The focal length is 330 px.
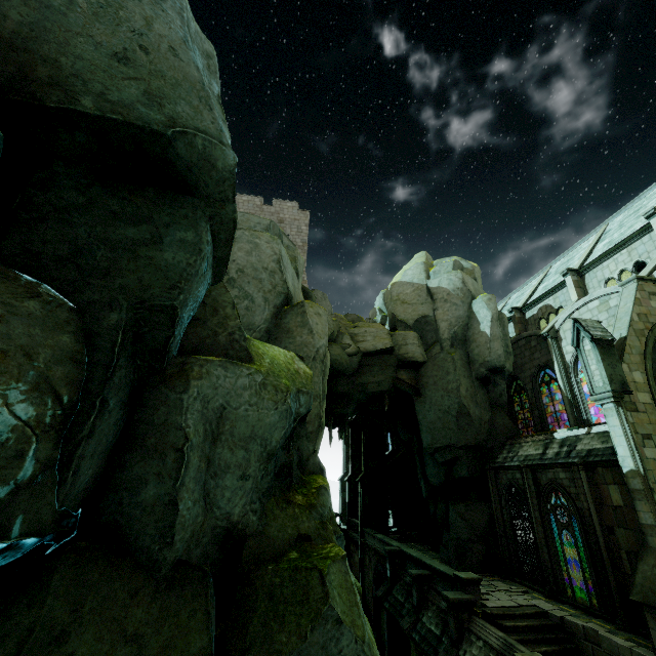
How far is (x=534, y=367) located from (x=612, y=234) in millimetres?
11797

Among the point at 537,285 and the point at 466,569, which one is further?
the point at 537,285

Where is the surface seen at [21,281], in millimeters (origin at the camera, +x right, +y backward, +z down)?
(-3311, -3537, -503)

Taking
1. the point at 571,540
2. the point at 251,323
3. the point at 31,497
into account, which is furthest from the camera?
the point at 571,540

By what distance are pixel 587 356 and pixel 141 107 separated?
1715 centimetres

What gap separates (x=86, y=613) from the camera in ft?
11.4

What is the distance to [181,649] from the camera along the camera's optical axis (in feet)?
12.0

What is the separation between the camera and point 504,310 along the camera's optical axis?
35.4 m

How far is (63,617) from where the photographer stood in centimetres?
337

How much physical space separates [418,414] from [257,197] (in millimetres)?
22728

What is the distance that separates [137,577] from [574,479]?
17.8 m

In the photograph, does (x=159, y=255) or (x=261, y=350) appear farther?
(x=261, y=350)

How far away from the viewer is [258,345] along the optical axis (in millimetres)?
7293

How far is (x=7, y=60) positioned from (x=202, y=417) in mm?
4813

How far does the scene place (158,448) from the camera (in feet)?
14.7

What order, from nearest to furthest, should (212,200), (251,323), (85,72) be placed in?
(85,72) < (212,200) < (251,323)

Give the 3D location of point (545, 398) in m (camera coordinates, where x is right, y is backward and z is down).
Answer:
(25.79, -38.84, 8.31)

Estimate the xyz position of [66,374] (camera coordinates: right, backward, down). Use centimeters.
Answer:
(-290, -363, 52)

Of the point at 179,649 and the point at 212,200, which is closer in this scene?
the point at 179,649

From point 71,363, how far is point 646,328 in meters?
20.1

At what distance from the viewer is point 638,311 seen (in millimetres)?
14875

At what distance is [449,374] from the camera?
21.8 meters

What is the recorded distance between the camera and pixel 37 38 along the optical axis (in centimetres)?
377
